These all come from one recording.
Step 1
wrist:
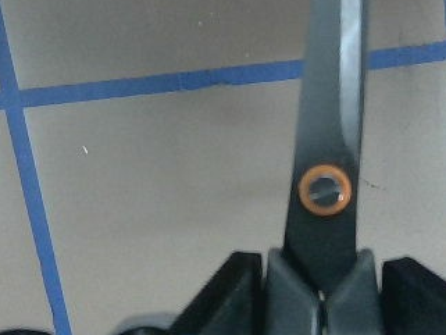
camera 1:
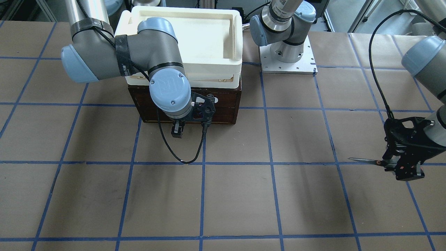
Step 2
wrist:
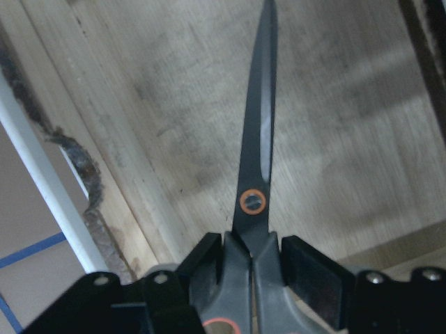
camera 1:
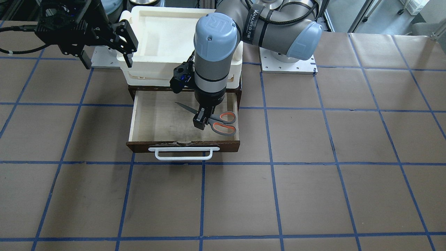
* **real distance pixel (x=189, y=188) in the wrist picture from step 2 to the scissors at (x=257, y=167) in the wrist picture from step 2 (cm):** 10.2
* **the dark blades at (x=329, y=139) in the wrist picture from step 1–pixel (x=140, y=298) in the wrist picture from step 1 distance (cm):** 26.5
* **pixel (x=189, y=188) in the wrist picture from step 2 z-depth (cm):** 22.6
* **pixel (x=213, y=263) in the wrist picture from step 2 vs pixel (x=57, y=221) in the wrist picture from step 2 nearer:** pixel (x=213, y=263) in the wrist picture from step 2
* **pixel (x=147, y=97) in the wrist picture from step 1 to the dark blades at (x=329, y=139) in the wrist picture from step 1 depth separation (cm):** 20.8
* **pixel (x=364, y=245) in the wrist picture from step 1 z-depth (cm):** 36.0
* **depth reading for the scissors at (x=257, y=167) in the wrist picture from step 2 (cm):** 13.3
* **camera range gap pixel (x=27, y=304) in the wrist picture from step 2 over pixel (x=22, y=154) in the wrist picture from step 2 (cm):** 16.8
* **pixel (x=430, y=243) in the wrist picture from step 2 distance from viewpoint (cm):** 22.5
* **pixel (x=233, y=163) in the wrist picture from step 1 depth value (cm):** 35.3
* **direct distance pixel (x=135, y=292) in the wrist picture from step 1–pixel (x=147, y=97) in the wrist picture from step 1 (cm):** 11.3
